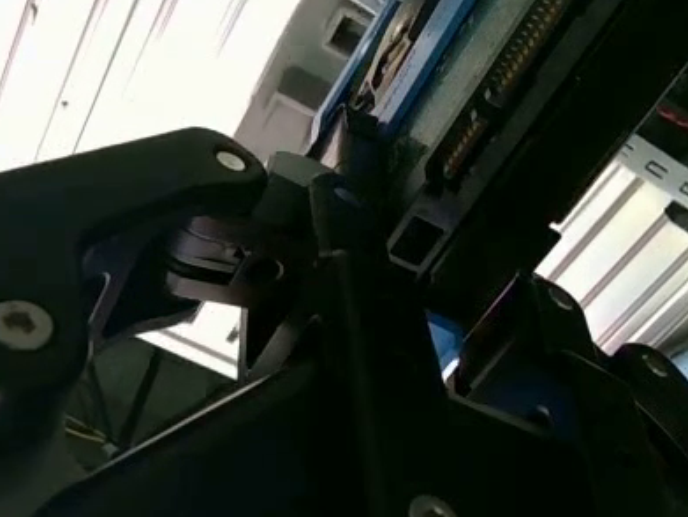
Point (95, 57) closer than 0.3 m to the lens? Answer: no
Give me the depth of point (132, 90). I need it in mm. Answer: 503 mm
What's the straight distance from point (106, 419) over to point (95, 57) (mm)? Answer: 1358 mm
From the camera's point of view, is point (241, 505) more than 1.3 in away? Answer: yes
